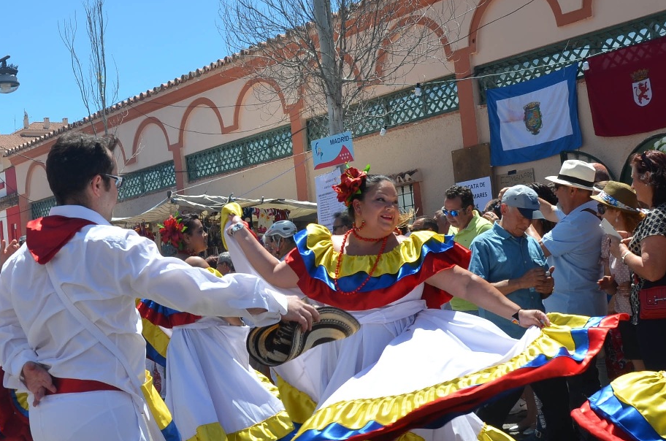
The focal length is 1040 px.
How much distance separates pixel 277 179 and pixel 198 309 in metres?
16.1

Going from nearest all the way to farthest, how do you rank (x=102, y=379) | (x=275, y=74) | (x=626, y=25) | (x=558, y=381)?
(x=102, y=379), (x=558, y=381), (x=626, y=25), (x=275, y=74)

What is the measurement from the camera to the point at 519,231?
272 inches

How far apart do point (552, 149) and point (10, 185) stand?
62.0ft

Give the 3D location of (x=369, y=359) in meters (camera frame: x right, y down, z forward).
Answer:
(0.17, 0.64, 4.85)

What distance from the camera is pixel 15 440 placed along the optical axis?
20.6 feet

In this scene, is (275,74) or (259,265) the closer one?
(259,265)

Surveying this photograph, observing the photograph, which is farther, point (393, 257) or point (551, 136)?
point (551, 136)

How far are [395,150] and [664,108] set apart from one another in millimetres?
5092

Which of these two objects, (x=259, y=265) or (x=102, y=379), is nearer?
(x=102, y=379)

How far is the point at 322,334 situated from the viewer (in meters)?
4.40

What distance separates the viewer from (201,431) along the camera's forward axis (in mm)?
6394

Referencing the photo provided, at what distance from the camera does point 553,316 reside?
4857mm

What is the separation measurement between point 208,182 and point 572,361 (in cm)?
1760

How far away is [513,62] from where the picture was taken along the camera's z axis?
15416mm

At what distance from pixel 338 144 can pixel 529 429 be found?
6766 millimetres

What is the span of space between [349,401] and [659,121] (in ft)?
33.7

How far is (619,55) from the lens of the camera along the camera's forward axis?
13.9 m

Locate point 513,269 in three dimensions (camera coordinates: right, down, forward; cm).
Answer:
(115, 32, 686)

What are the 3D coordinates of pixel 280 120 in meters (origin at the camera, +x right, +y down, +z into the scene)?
(-0.99, -1.87, 19.66)

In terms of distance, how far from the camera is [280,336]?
165 inches

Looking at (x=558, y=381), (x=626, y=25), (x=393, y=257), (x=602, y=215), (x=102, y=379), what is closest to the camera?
(x=102, y=379)

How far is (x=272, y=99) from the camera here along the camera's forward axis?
19.8 meters
